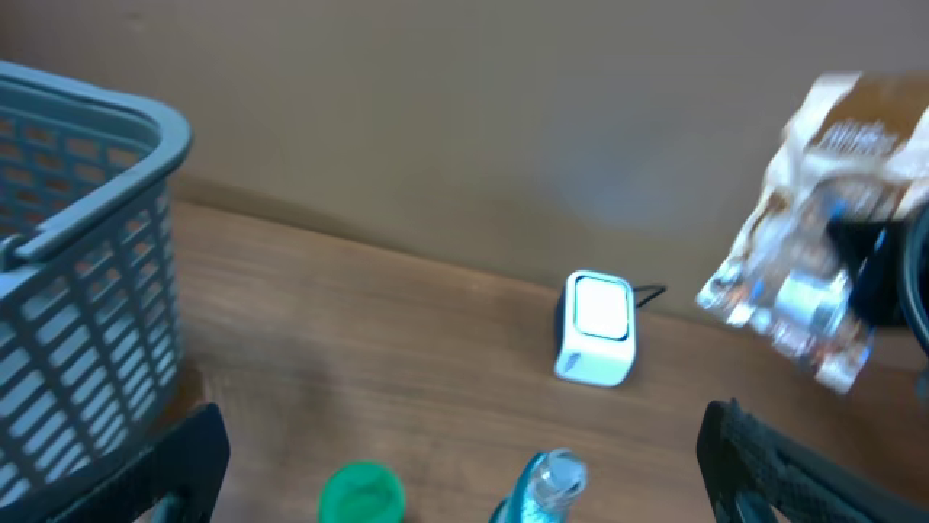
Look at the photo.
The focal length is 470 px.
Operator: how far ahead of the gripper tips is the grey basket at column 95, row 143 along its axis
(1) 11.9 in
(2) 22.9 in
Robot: 1
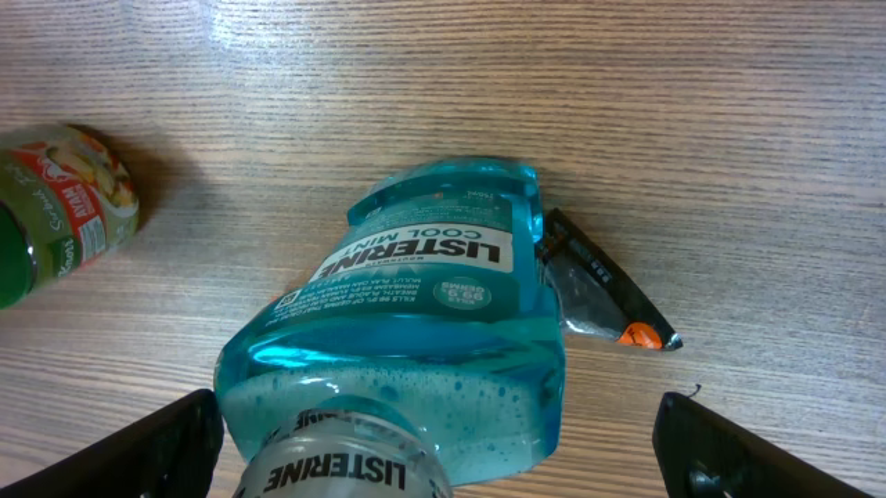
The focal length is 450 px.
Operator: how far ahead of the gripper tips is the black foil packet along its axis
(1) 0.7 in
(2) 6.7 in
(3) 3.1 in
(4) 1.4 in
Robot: 3
